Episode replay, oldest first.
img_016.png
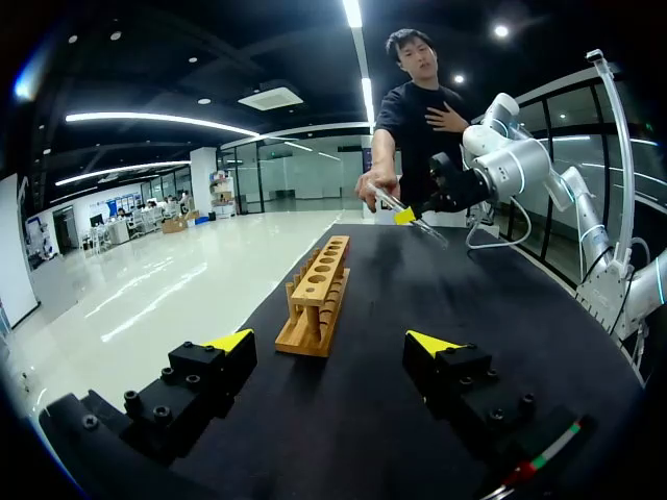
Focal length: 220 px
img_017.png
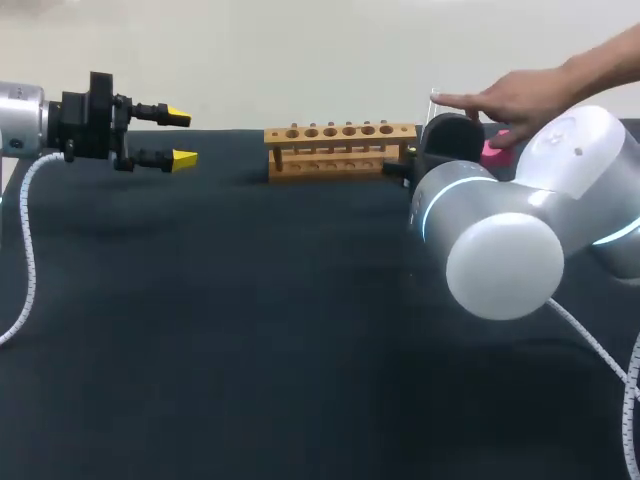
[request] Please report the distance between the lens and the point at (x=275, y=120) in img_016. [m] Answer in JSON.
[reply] {"estimate_m": 4.42}
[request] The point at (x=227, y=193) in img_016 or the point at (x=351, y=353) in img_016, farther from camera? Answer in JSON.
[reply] {"estimate": "point at (x=227, y=193) in img_016"}
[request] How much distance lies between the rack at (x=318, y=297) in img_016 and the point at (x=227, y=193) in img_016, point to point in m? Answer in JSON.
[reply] {"estimate_m": 6.57}
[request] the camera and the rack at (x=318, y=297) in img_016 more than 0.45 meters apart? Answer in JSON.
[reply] {"estimate": false}
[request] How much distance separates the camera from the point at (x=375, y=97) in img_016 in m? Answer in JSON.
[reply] {"estimate_m": 3.34}
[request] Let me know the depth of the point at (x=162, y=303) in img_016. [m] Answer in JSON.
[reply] {"estimate_m": 1.84}
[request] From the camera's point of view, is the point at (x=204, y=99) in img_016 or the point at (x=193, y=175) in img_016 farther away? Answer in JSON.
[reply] {"estimate": "point at (x=193, y=175) in img_016"}
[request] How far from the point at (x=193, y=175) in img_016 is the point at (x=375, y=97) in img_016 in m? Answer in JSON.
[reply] {"estimate_m": 5.57}
